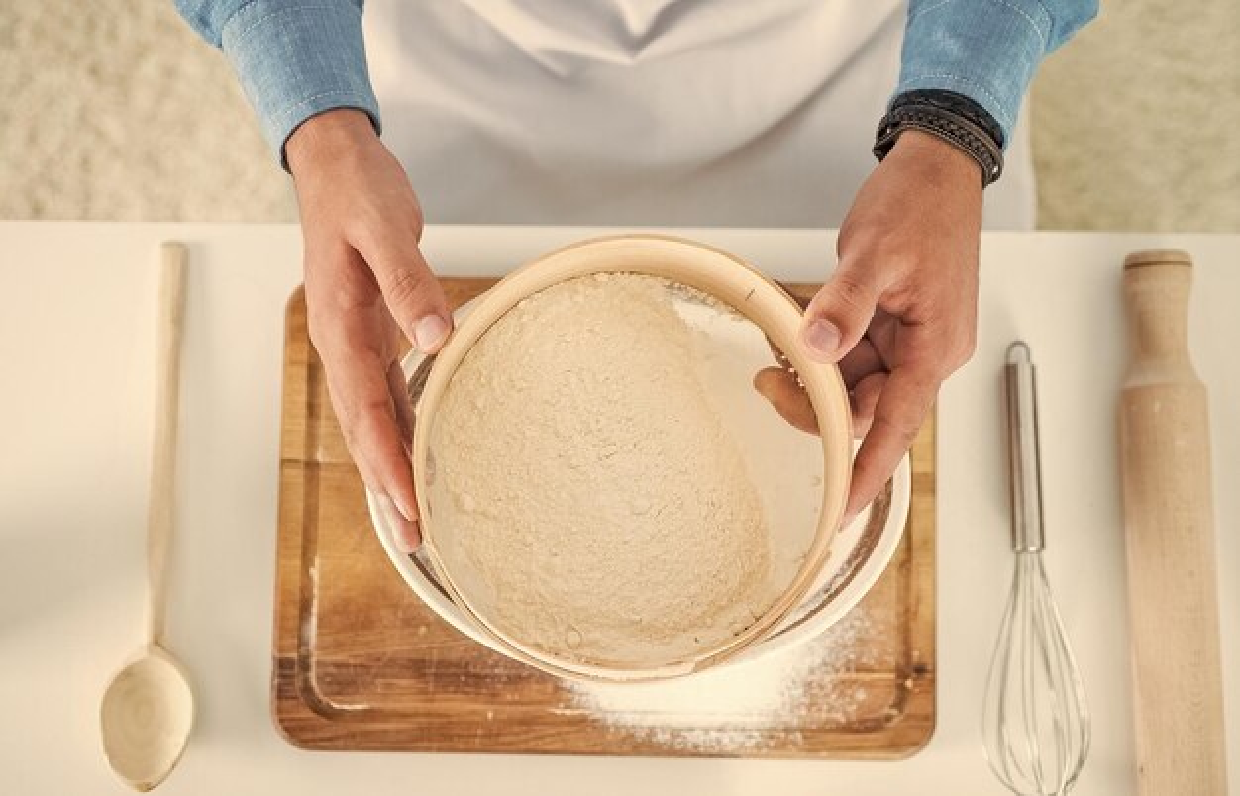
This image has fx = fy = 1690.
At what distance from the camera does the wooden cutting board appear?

The z-distance from the camera to the wooden cutting board is 37.3 in.

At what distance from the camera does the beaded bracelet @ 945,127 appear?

The z-distance from the camera to the beaded bracelet @ 945,127 is 34.9 in.

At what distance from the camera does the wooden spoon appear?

The z-distance from the camera to the wooden spoon is 37.3 in.

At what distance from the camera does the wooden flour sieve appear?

The z-distance from the camera to the wooden flour sieve is 31.6 in.

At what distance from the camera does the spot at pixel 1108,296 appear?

The z-distance from the camera to the spot at pixel 1108,296 is 38.5 in.

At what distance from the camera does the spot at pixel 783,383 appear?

The z-distance from the camera to the spot at pixel 783,383 is 32.5 in.

